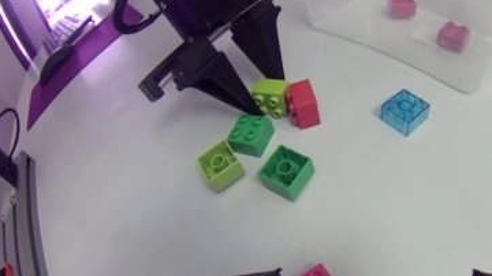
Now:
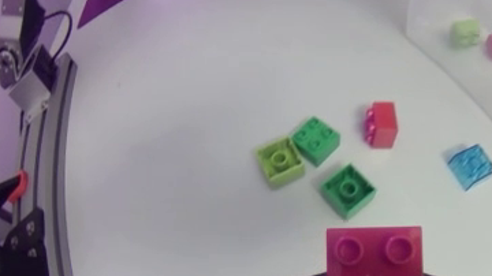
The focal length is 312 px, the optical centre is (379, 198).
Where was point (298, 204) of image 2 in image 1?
[245, 198]
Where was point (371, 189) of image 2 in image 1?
[305, 160]
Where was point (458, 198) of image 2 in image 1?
[401, 146]
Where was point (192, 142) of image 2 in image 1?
[142, 180]
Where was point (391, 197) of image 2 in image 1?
[332, 165]
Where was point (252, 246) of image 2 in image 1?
[211, 252]
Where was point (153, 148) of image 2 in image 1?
[111, 197]
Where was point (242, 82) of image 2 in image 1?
[176, 114]
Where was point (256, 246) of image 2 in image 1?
[215, 250]
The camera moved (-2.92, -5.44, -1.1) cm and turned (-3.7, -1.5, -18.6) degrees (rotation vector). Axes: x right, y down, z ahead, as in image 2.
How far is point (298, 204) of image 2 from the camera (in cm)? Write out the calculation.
Same point in image 1: (245, 198)
Lens distortion: too large to triangulate
Depth by eye ≈ 25.4 cm
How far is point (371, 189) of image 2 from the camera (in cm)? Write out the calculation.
Same point in image 1: (305, 160)
Lens distortion: small
Without the rotation = (305, 160) rotated by (3.7, 1.5, 18.6) degrees = (332, 119)
Disparity in y = 119 - 189 = -70 px
Pixels from centre = 119 - 198 = -79 px
Depth = (focal length * move down - pixels from centre * move ahead) / disparity = (312 * (-5.44) - (-79) * (-1.1)) / (-70) = (-1697.28 - 86.9) / (-70) = -1784.18 / (-70) = 25.5 cm
